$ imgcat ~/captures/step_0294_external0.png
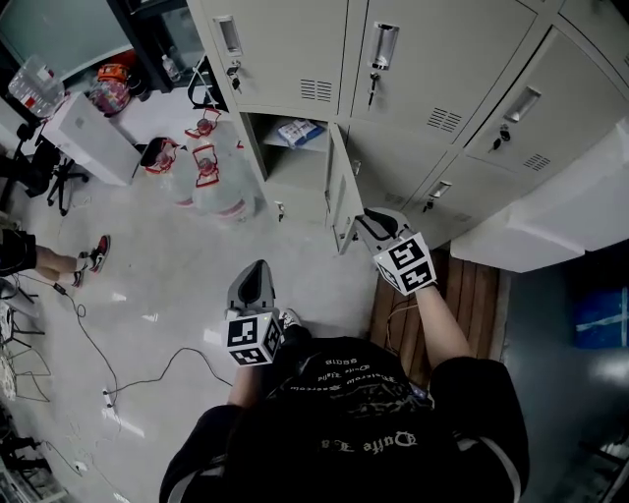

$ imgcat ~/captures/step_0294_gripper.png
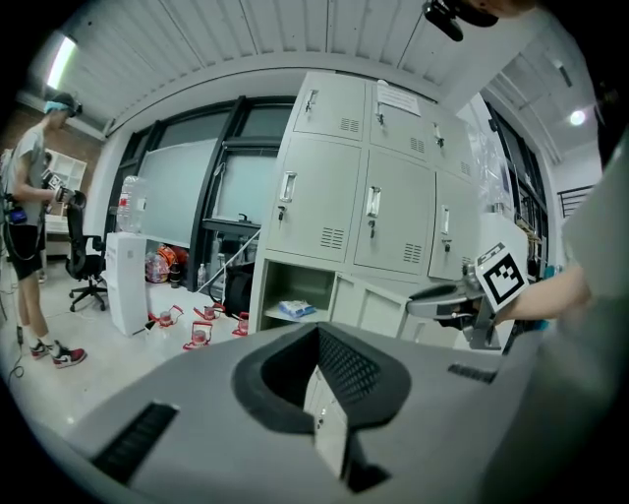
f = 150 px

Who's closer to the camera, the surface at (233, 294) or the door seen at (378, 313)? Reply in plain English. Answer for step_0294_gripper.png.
The door seen at (378, 313), it seems.
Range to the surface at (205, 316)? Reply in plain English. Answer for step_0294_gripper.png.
0.721 m from the camera.
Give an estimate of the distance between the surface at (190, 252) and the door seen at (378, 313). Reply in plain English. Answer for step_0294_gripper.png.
I'd say 1.566 m.
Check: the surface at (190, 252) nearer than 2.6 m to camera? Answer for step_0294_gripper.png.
Yes
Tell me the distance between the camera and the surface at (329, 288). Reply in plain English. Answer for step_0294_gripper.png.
Around 0.885 m.
